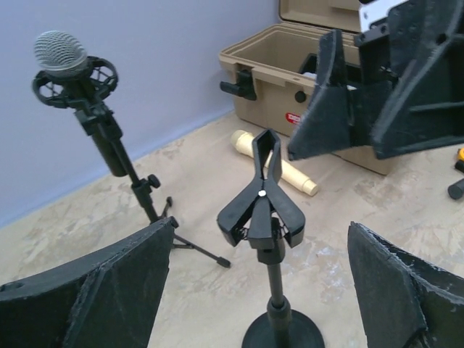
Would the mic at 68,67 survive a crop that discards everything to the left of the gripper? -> no
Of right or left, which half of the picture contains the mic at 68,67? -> left
